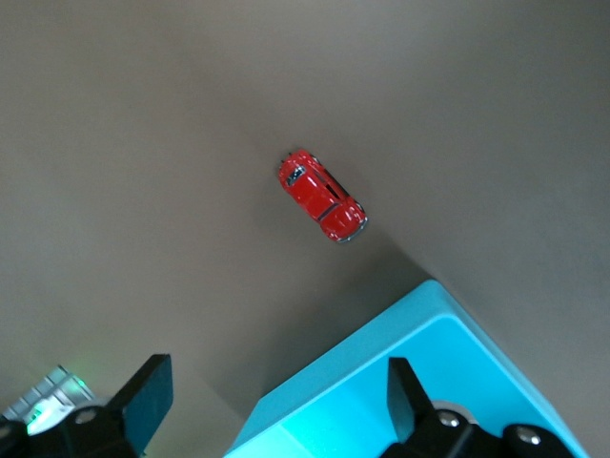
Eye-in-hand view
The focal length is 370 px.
The gripper is lined up with the car once it moves 0.5 in right and 3.3 in up.
The axial distance from the jaws to the car is 8.9 in.
